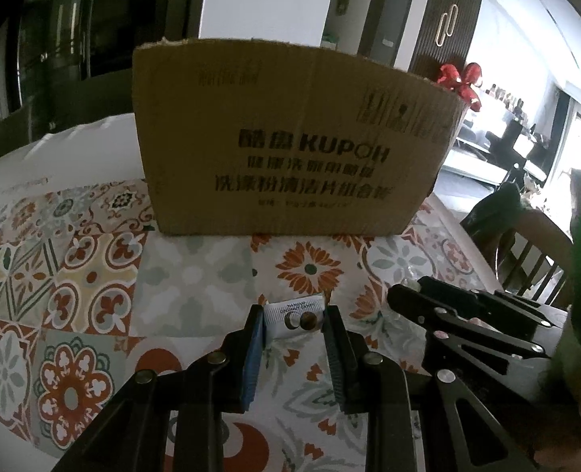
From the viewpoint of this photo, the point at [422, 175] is seven inches away.
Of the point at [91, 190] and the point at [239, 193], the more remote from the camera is the point at [91, 190].
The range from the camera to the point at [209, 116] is five inches.
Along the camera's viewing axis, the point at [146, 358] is five inches out.
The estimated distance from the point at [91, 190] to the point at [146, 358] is nine inches.
